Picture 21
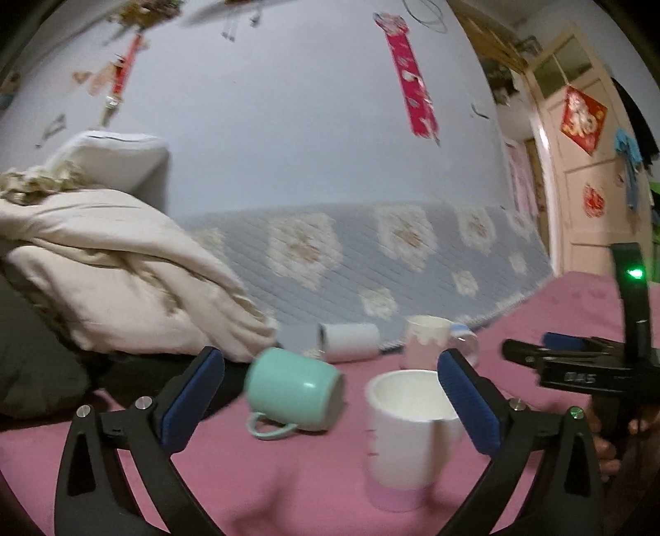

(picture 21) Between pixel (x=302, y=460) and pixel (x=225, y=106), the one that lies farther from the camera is pixel (x=225, y=106).
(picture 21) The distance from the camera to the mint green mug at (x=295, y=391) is 24.0 centimeters.
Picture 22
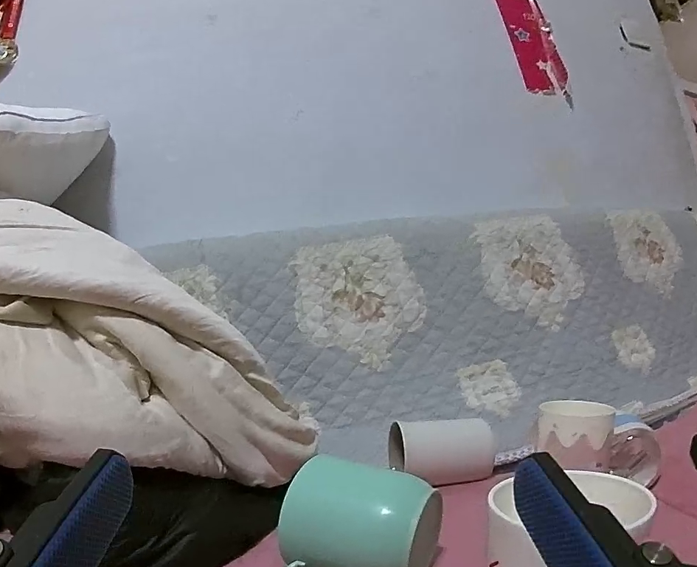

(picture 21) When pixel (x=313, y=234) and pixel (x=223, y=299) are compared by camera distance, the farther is pixel (x=313, y=234).
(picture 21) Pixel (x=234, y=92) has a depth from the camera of 64.1 centimeters.
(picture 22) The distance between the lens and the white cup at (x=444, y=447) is 45.8 centimeters.
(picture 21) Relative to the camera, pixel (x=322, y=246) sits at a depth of 63.8 centimeters.
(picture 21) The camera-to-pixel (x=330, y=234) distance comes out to 64.7 centimeters.
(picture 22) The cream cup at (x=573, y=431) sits 36.9 centimeters from the camera.
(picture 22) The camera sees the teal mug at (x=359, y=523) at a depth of 25.1 centimeters.
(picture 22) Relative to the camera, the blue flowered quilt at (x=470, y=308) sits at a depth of 67.0 centimeters.
